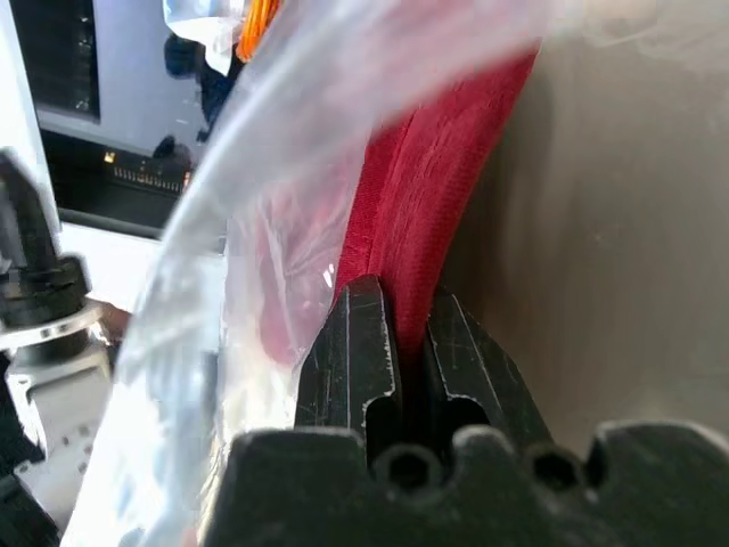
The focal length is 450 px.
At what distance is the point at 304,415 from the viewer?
0.062 meters

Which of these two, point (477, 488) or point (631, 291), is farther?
point (631, 291)

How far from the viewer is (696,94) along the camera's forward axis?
8.1 cm

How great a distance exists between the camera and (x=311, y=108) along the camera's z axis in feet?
0.683

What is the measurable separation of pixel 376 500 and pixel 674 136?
0.272ft

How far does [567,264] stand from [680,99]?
3.6 centimetres

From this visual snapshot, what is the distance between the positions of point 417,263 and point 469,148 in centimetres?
2.3

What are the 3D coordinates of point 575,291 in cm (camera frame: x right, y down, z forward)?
(4.4, 0.4, 9.0)

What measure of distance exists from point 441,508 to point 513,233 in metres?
0.071

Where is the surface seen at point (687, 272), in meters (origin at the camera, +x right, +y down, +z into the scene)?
(0.057, 0.000, 0.077)

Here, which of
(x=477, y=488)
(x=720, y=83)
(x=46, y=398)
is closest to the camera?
(x=477, y=488)

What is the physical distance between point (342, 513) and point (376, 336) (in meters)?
0.026

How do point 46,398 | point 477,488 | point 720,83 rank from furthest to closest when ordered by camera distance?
point 46,398 → point 720,83 → point 477,488

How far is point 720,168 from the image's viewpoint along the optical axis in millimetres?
75

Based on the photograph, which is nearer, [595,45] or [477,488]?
[477,488]

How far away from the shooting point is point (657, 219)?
0.269 ft

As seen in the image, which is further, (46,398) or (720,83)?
(46,398)

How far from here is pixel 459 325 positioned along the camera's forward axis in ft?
0.242

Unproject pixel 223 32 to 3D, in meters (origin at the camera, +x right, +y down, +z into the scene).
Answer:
(-0.133, -0.238, 0.441)

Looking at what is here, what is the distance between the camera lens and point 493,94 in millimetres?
84

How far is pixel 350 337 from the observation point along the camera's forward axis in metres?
0.069

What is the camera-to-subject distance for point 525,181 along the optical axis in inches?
4.14

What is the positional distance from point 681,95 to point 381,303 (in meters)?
0.069
